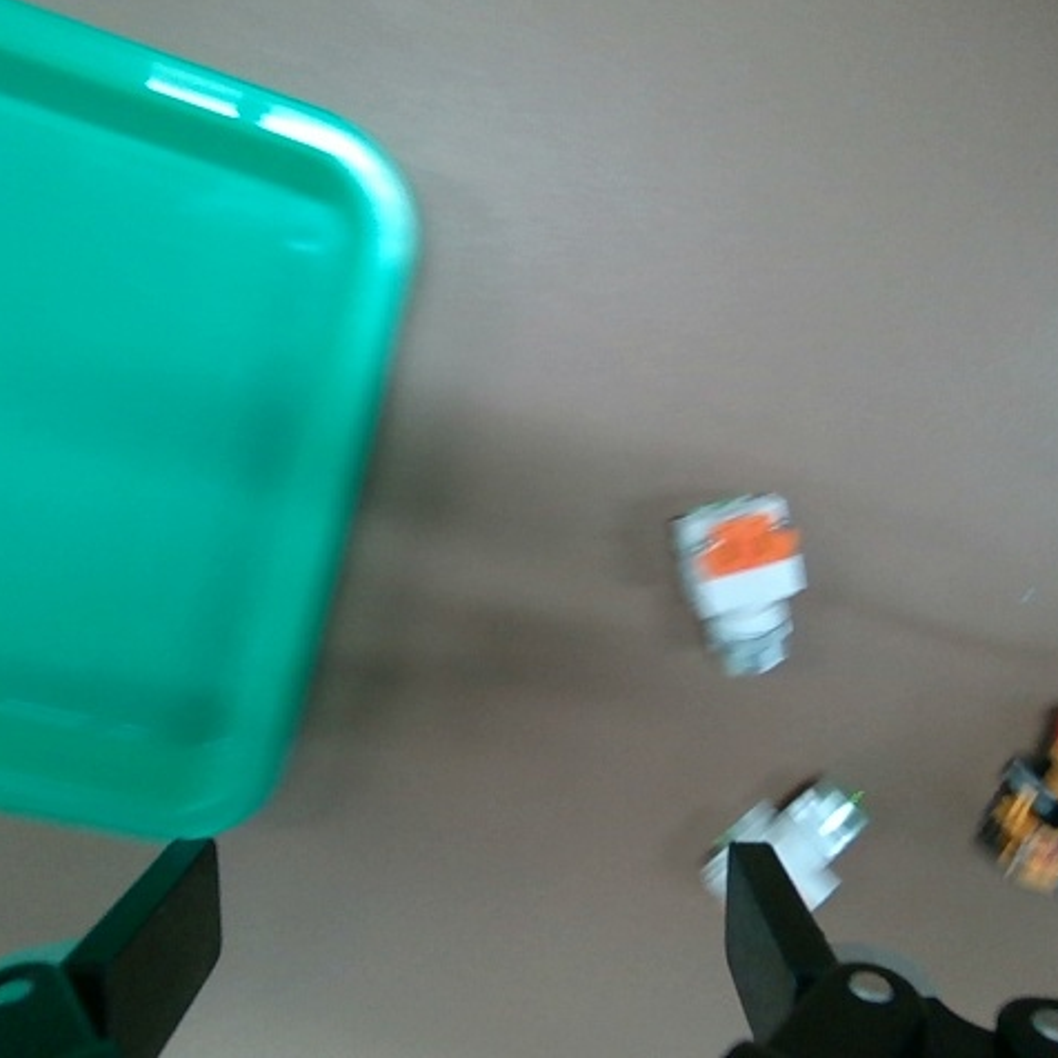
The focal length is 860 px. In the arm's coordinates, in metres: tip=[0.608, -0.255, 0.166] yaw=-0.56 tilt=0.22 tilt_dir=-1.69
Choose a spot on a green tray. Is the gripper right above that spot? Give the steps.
Green tray: pixel (110, 270)
Spot straight below the gripper: (457, 563)
Error right in the picture: about -0.115 m
Error up in the picture: about 0.111 m
Picture right, in the arm's axes = (cos(yaw), sin(yaw)) = (cos(-0.56), sin(-0.56)) = (0.847, -0.531)
Picture up, in the arm's axes = (-sin(yaw), cos(yaw)) = (0.531, 0.847)
Move = error right * picture right + error up * picture up = -0.115 * (0.847, -0.531) + 0.111 * (0.531, 0.847) = (-0.038, 0.155) m
Target = tip + move = (0.608, -0.255) + (-0.038, 0.155) = (0.570, -0.100) m
Length of the move = sqrt((-0.038)^2 + 0.155^2) = 0.160 m
Lined up (within 0.02 m)? 0.160 >= 0.02, so no
